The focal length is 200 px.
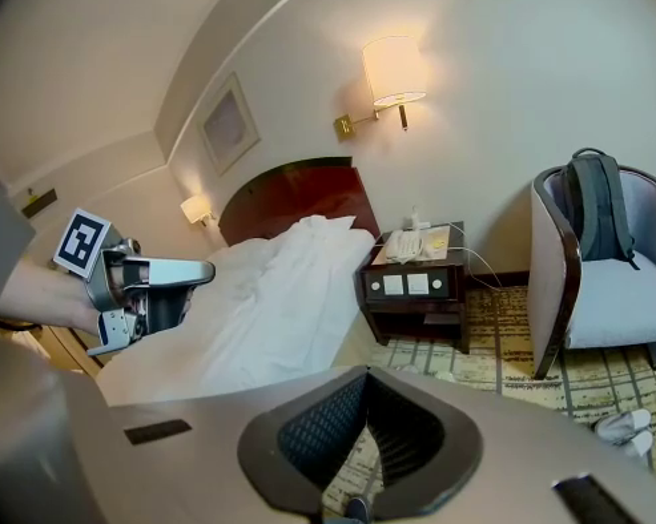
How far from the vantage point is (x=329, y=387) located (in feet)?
0.258

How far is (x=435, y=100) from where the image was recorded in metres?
0.719

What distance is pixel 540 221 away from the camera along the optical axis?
0.495 metres

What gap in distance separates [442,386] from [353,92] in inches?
50.39

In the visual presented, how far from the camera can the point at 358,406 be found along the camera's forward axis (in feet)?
0.290

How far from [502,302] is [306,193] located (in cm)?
149.2

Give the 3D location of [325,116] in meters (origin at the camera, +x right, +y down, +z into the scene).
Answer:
(-0.044, -0.864, 1.057)

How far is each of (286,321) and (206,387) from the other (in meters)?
0.336

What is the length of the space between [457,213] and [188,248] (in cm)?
330.4

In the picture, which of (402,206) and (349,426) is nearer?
(349,426)

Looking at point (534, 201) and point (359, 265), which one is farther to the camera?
point (359, 265)

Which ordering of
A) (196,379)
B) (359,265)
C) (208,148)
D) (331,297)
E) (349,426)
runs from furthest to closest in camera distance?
1. (208,148)
2. (359,265)
3. (331,297)
4. (196,379)
5. (349,426)

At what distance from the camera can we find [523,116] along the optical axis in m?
0.523

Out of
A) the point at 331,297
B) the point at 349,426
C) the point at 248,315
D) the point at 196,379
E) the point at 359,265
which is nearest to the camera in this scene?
the point at 349,426

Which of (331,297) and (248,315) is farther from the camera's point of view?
(331,297)

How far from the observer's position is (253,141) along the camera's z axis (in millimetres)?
1443

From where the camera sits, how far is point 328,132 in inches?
43.54

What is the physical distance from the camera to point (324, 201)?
1.383 m

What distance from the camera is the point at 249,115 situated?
1324 mm

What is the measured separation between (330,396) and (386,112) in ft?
3.913

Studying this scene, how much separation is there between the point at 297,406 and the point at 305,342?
26.84 inches

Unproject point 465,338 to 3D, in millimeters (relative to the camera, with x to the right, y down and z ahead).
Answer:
(623, 361, 761)

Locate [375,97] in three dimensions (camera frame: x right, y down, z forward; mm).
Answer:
(176, -702, 701)
